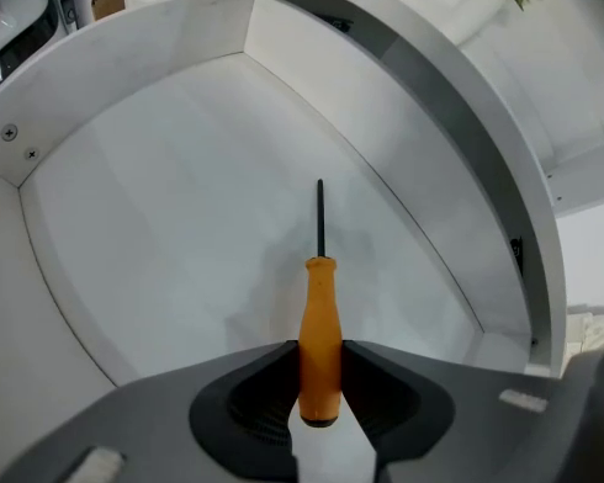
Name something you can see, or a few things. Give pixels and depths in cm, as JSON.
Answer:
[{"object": "screwdriver", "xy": [321, 339], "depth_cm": 9.1}, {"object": "drawer floor", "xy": [168, 228], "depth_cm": 12.5}]

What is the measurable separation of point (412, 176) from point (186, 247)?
0.22m

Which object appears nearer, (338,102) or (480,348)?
(338,102)

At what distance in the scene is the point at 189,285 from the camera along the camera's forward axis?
0.12 m

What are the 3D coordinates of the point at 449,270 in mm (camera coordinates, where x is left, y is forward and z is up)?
(-196, 203, -36)

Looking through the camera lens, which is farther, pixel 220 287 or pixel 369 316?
pixel 369 316

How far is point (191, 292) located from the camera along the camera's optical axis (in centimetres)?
12.2

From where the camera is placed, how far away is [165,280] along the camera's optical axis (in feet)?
0.39

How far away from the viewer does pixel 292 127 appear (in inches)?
6.97

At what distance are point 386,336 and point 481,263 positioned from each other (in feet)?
0.48

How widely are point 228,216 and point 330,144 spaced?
12.9 cm

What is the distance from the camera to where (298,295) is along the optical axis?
144mm

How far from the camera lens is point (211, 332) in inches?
4.73

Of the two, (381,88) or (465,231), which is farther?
(465,231)

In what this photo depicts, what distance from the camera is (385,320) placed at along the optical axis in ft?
0.53

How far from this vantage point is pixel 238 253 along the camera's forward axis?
138 mm

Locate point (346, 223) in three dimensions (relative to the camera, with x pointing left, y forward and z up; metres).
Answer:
(-0.042, 0.171, 0.017)

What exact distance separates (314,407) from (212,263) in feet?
0.38
